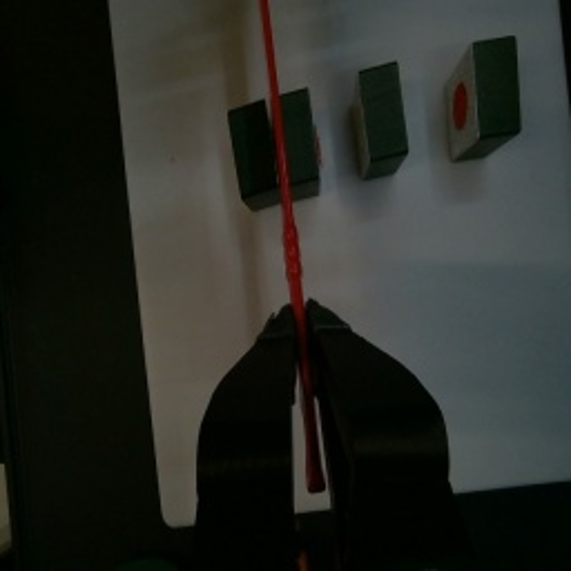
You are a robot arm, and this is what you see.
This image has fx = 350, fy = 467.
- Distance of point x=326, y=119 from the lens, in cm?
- 21.1 centimetres
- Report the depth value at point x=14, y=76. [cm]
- 23.3 centimetres
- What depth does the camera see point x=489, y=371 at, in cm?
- 20.2 centimetres
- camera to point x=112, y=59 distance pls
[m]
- 0.227 metres
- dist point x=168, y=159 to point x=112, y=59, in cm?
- 6.5 centimetres
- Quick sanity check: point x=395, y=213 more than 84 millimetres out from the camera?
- yes
